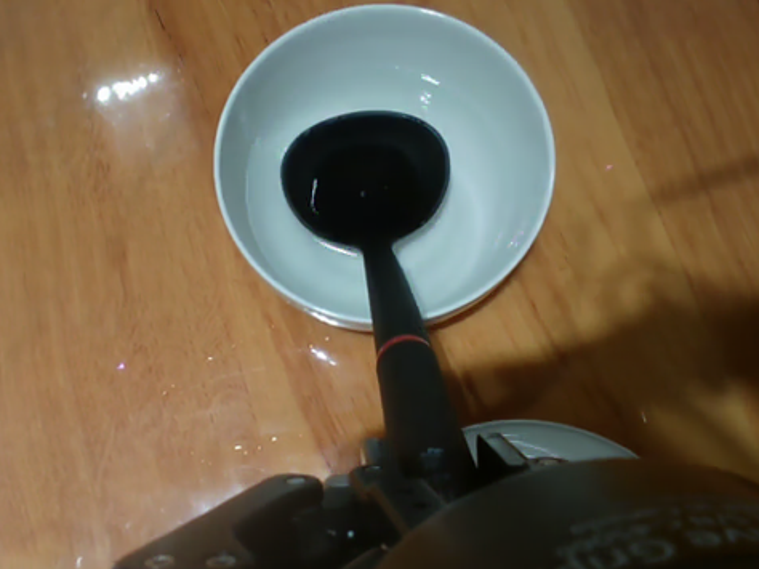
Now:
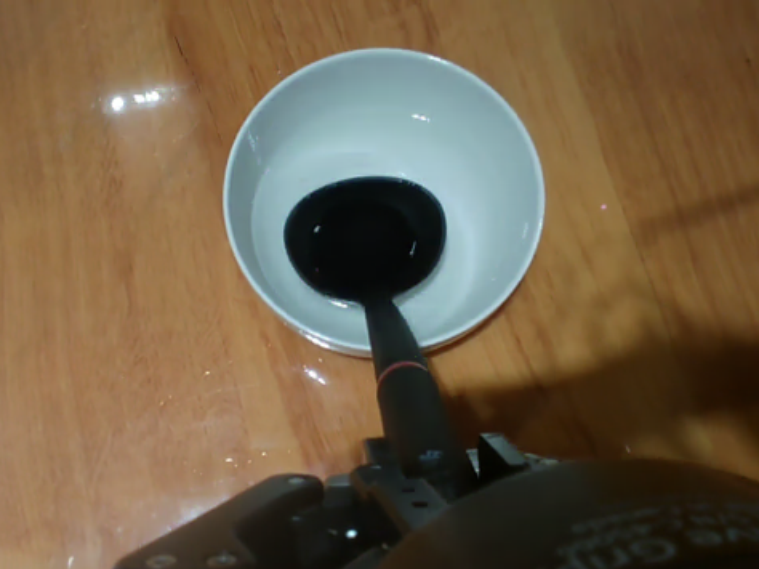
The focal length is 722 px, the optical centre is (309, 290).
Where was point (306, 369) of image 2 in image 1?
[313, 349]
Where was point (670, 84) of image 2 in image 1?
[678, 27]
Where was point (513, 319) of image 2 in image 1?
[527, 284]
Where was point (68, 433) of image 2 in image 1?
[69, 429]
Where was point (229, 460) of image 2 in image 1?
[238, 448]
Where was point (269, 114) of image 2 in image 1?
[258, 82]
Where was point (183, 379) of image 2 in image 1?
[185, 366]
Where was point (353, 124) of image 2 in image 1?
[347, 89]
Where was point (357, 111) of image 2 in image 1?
[351, 75]
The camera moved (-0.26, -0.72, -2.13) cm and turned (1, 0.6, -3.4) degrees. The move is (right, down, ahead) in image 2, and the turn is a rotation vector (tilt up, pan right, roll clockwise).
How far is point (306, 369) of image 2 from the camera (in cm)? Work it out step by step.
In image 1: (313, 349)
Lens distortion: small
Corrected for the turn = (313, 349) rotated by (-1, -0.6, 3.4) degrees = (302, 362)
Disparity in y = 362 − 369 = -7 px, too small to triangulate
Depth by eye ≈ 46.1 cm
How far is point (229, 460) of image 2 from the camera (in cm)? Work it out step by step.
In image 1: (238, 448)
Lens distortion: small
Corrected for the turn = (238, 448) rotated by (-1, -0.6, 3.4) degrees = (220, 457)
Disparity in x = 220 − 229 = -9 px, too small to triangulate
Depth by eye ≈ 44.7 cm
